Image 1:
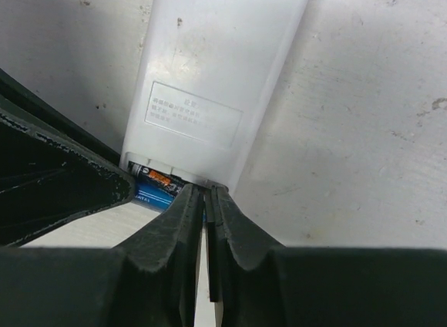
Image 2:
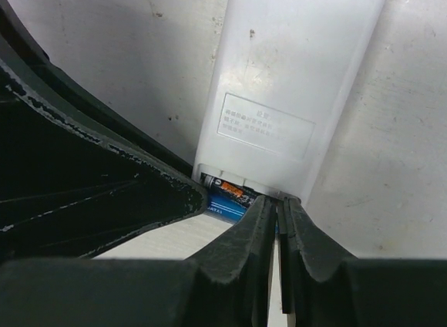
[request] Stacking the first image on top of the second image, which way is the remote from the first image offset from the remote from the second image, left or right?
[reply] Left.
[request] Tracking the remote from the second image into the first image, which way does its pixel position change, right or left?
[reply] Left.
